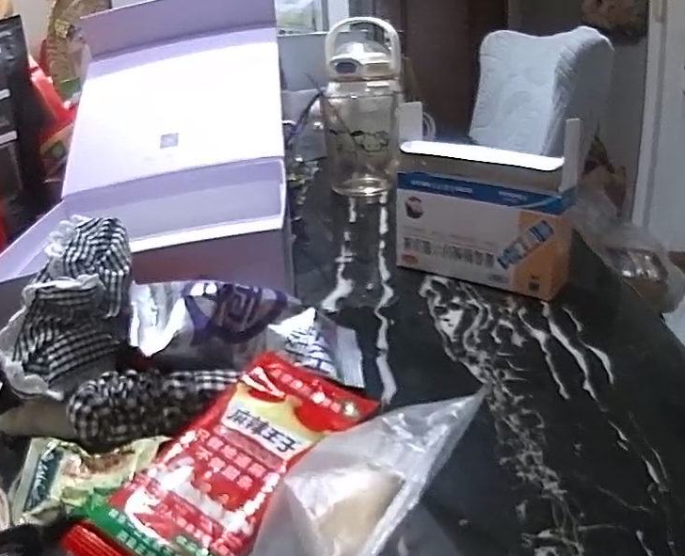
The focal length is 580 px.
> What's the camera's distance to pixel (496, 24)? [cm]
The depth is 369.0 cm.
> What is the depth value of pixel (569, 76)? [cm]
Looks like 62.3 cm.
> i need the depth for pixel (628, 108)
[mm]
That's 2083 mm.
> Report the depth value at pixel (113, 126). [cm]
Close to 56.9 cm.
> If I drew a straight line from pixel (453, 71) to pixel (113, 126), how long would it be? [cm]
Somewhere around 367.4 cm.
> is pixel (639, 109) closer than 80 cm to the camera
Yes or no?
No.
